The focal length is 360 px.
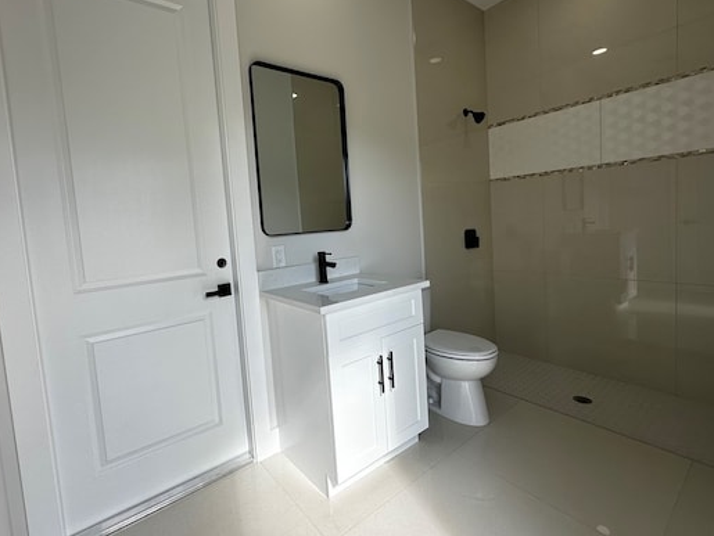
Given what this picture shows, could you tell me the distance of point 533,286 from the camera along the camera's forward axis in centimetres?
272

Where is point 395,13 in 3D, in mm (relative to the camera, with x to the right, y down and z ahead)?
(234, -1578, 2113)

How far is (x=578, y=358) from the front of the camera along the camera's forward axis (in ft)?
8.45

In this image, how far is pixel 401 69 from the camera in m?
2.17

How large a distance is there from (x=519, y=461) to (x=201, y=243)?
1.76m

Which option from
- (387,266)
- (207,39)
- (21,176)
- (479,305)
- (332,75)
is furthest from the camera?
(479,305)

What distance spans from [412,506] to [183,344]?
1157 mm

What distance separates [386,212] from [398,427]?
3.87ft

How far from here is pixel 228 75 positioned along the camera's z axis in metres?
1.51

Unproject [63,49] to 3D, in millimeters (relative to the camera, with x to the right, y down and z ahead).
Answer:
(-1066, -795, 1188)

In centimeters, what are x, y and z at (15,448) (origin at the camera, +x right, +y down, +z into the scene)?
(-116, 61, 119)

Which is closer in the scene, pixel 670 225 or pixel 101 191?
pixel 101 191

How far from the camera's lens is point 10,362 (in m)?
1.15

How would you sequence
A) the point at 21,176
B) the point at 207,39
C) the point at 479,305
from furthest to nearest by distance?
the point at 479,305 > the point at 207,39 > the point at 21,176

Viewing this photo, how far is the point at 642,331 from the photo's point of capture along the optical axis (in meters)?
2.28

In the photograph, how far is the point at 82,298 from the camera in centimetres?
130

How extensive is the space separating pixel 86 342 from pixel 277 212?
955 mm

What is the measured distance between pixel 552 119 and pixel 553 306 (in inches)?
51.3

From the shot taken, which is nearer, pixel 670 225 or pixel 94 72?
pixel 94 72

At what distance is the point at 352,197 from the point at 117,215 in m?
1.15

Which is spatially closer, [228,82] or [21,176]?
[21,176]

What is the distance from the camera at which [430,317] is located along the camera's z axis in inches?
95.1

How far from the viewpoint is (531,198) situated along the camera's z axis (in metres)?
2.63
